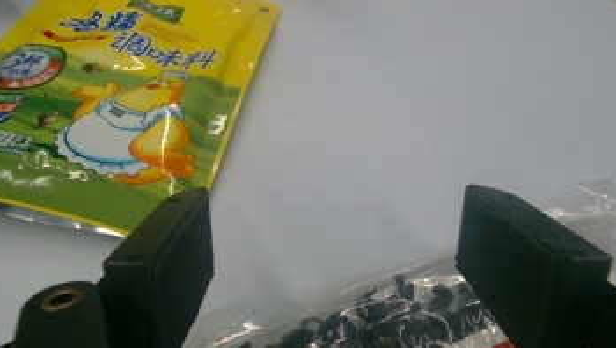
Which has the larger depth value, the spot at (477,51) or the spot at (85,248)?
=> The spot at (477,51)
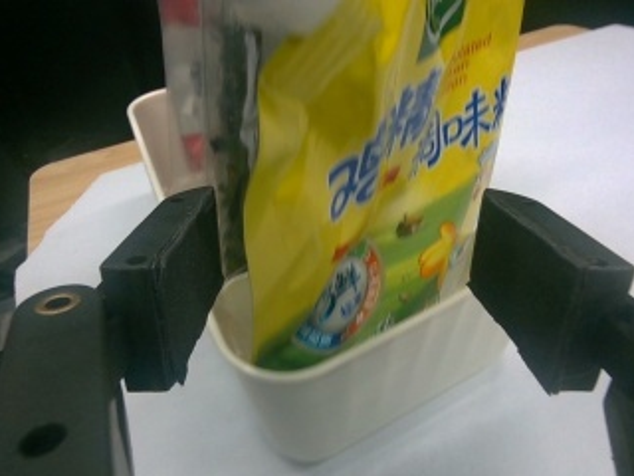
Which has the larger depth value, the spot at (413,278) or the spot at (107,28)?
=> The spot at (107,28)
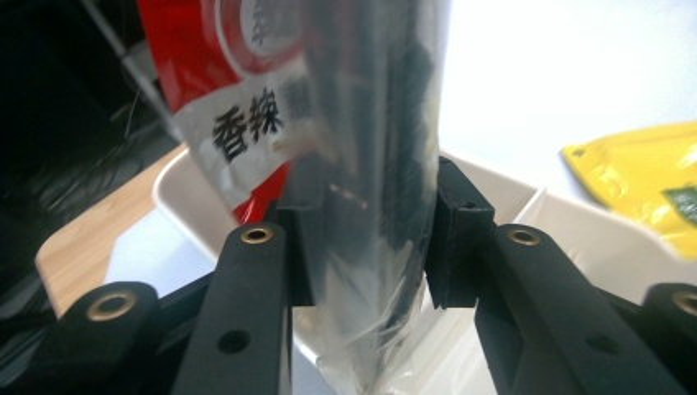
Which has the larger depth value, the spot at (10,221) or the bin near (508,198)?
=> The spot at (10,221)
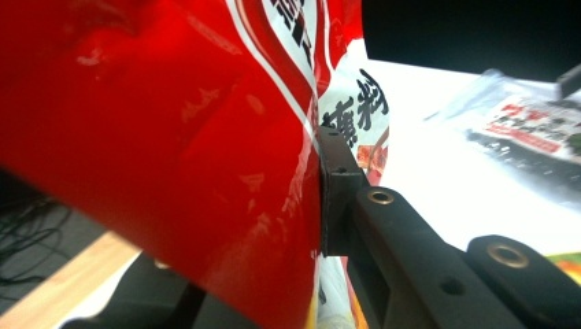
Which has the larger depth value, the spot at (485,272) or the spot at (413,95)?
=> The spot at (413,95)
